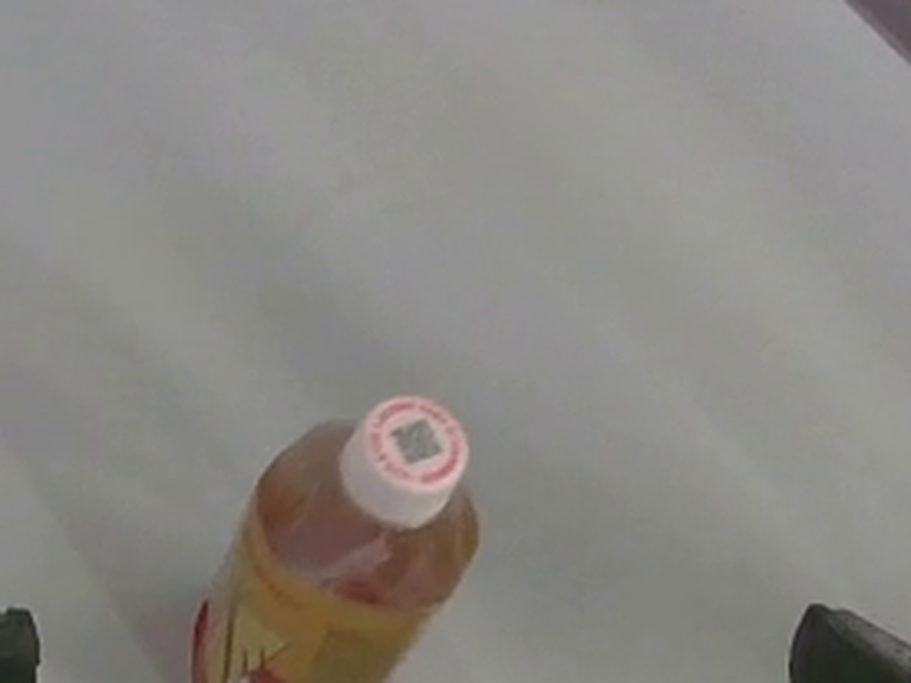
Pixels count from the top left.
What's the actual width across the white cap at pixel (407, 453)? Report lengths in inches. Roughly 1.2 inches.
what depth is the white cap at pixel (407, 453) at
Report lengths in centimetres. 33.4 centimetres.
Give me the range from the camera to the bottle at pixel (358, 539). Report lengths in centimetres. Approximately 35.3 centimetres.
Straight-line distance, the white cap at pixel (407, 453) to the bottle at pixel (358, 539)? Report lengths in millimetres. Straight line: 32 millimetres.
